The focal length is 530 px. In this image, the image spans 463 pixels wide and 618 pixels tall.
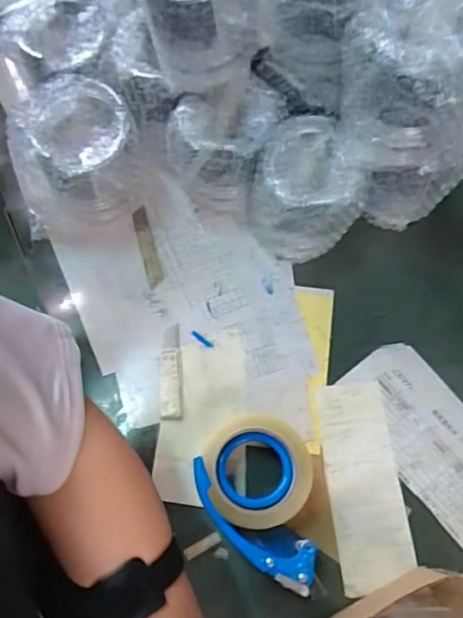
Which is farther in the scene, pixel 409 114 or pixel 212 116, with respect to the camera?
pixel 212 116

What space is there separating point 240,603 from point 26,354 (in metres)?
0.345

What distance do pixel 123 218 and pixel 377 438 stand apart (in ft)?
1.249

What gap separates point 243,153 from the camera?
0.570 m

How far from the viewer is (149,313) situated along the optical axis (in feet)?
1.983

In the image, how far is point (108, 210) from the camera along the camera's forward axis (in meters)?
0.624

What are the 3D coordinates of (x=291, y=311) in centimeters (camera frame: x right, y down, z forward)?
(6.6, 0.6, 60.5)

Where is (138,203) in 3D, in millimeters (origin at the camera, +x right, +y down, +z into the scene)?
(-111, -122, 650)

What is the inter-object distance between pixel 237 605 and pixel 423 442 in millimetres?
255

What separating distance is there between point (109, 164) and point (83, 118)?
0.204 ft

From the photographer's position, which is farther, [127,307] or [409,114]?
[127,307]

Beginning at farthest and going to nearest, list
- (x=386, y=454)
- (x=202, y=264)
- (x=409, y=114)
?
(x=202, y=264)
(x=386, y=454)
(x=409, y=114)

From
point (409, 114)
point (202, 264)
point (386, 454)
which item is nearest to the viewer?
point (409, 114)

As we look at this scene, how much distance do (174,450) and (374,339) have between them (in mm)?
250

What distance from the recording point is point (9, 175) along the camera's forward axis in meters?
0.667

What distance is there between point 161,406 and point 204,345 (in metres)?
0.084

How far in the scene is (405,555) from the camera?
1.688ft

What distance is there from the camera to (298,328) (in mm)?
596

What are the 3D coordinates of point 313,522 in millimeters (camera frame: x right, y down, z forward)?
(82, 216, 519)

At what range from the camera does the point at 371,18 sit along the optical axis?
19.29 inches

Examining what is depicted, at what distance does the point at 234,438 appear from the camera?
0.510m

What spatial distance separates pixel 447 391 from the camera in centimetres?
58.3

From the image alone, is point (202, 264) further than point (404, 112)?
Yes
